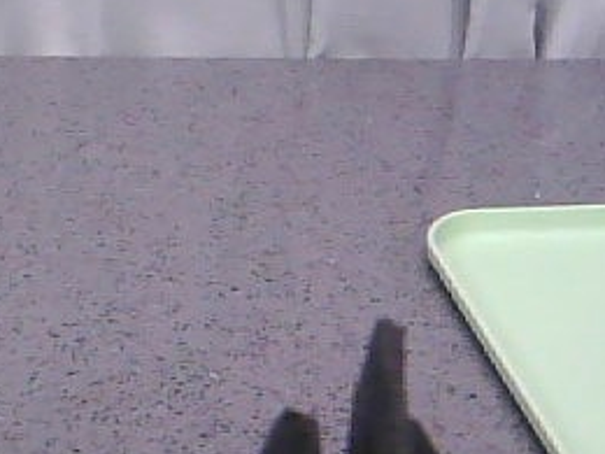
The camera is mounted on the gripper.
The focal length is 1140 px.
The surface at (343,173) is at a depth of 60.4 cm.
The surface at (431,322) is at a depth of 47.9 cm.
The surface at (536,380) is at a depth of 44.1 cm.
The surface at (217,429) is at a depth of 40.6 cm.
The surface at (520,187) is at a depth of 60.4 cm.
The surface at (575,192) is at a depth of 60.3 cm.
